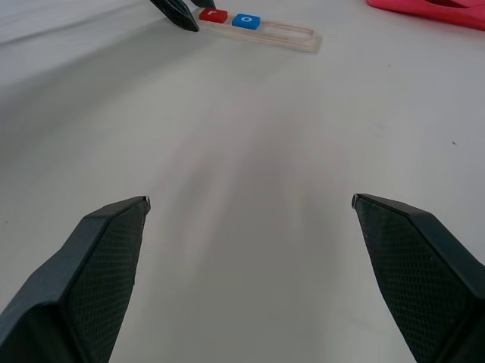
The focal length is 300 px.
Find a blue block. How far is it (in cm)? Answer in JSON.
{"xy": [250, 22], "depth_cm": 37.9}
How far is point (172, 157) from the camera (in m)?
0.23
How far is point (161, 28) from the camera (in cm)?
37.9
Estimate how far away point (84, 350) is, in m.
0.06
